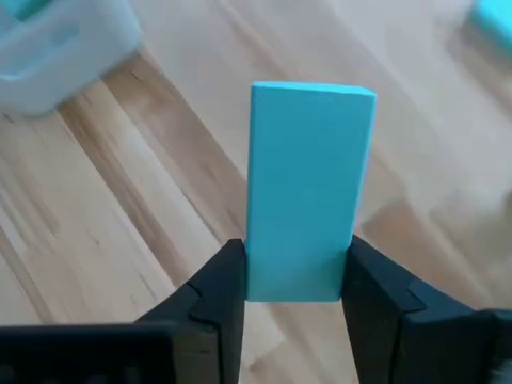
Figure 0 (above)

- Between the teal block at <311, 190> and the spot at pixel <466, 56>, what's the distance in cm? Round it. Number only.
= 24
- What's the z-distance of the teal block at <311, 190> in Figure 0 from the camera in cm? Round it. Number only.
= 9
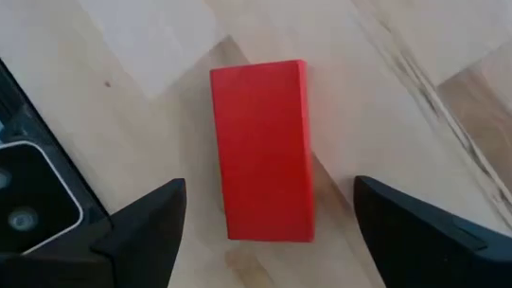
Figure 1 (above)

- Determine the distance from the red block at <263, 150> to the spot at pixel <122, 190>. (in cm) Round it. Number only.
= 7
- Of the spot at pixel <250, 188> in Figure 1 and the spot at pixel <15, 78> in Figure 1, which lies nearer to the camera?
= spot at pixel <250, 188> in Figure 1
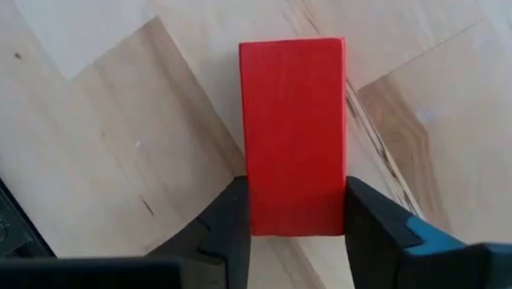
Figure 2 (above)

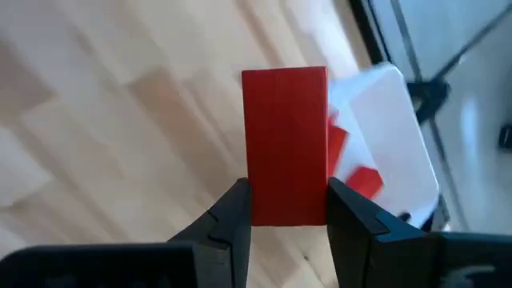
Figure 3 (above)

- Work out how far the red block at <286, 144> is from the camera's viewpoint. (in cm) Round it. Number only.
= 9
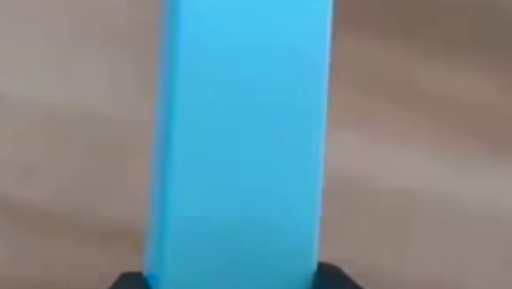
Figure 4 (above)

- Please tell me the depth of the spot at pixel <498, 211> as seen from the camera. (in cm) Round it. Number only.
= 23
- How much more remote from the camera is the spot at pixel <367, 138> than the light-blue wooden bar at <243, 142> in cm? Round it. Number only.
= 12
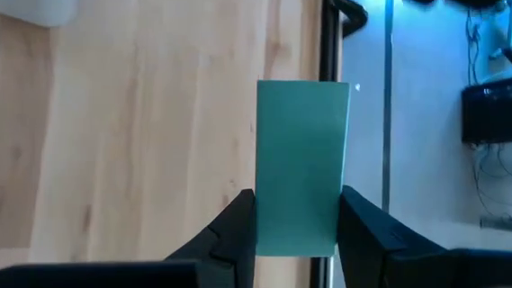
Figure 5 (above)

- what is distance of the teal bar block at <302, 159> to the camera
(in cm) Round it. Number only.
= 9
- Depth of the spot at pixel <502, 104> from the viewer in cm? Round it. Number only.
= 215
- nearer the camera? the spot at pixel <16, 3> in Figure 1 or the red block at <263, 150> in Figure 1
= red block at <263, 150> in Figure 1
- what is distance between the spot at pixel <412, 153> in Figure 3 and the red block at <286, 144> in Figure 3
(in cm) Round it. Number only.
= 28
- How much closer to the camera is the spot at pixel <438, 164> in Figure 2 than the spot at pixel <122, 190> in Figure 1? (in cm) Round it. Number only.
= 3
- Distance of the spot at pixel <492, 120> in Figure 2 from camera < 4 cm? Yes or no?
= no
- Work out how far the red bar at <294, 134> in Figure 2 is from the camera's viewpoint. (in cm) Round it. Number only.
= 9
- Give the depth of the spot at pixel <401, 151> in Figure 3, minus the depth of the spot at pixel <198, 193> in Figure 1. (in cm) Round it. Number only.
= 20
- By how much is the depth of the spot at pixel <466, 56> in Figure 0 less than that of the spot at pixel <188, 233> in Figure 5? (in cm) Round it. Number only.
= 7
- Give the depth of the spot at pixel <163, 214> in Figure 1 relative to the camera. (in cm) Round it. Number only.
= 8
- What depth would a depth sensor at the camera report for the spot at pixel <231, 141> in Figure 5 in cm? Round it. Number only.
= 36
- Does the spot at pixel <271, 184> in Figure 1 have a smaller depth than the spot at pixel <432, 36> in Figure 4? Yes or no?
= yes
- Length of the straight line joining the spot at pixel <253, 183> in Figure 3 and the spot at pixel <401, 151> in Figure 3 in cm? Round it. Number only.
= 29
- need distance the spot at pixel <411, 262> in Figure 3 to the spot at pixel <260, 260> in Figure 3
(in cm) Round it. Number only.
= 29
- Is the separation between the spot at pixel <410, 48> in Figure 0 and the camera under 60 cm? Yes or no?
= yes
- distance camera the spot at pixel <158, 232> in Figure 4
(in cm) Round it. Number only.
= 10
